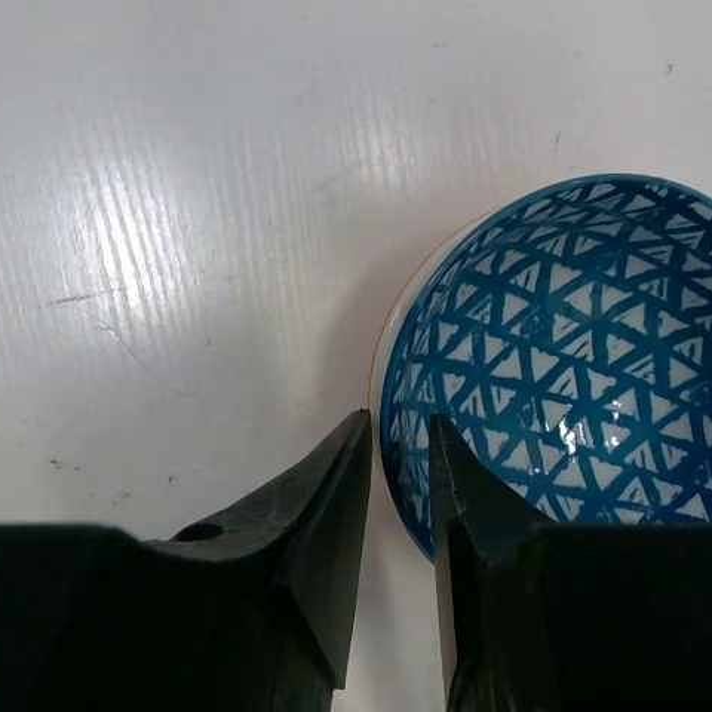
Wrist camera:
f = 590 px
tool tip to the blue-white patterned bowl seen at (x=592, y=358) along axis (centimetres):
5
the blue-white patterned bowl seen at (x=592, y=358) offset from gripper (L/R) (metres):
0.07 to the right
